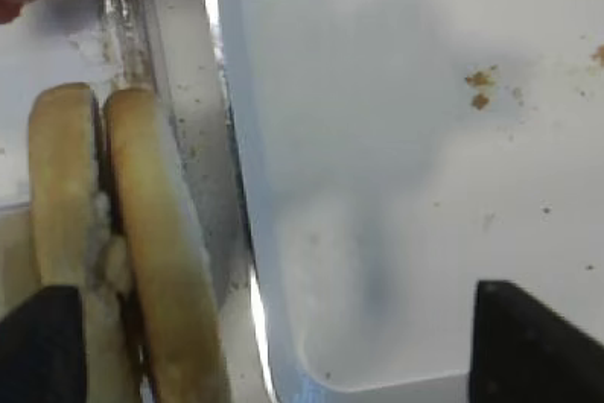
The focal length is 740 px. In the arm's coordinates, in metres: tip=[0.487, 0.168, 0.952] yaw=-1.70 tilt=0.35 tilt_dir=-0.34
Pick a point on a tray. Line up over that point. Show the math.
Tray: pixel (394, 184)
Spot straight below the gripper: (247, 242)
Error right in the picture ≈ 0.049 m
Error up in the picture ≈ 0.016 m
Picture right, in the arm's axes = (cos(yaw), sin(yaw)) = (cos(-1.70), sin(-1.70)) = (-0.129, -0.992)
Picture up, in the arm's axes = (-sin(yaw), cos(yaw)) = (0.992, -0.129)
Move = error right × picture right + error up × picture up = 0.049 × (-0.129, -0.992) + 0.016 × (0.992, -0.129) = (0.010, -0.051) m
Goal = tip + move = (0.487, 0.168) + (0.010, -0.051) = (0.497, 0.117) m
Distance to move = √(0.010² + (-0.051)²) = 0.052 m
Lined up before the move (within 0.02 m)? 0.052 ≥ 0.02, so no
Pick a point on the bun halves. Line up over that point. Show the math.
Bun halves: pixel (169, 276)
Spot straight below the gripper: (247, 242)
Error right in the picture ≈ -0.020 m
Error up in the picture ≈ 0.004 m
Picture right, in the arm's axes = (cos(yaw), sin(yaw)) = (cos(-1.70), sin(-1.70)) = (-0.129, -0.992)
Picture up, in the arm's axes = (-sin(yaw), cos(yaw)) = (0.992, -0.129)
Move = error right × picture right + error up × picture up = -0.020 × (-0.129, -0.992) + 0.004 × (0.992, -0.129) = (0.007, 0.019) m
Goal = tip + move = (0.487, 0.168) + (0.007, 0.019) = (0.494, 0.187) m
Distance to move = √(0.007² + 0.019²) = 0.02025 m
Lined up before the move (within 0.02 m)? 0.02025 ≥ 0.02, so no
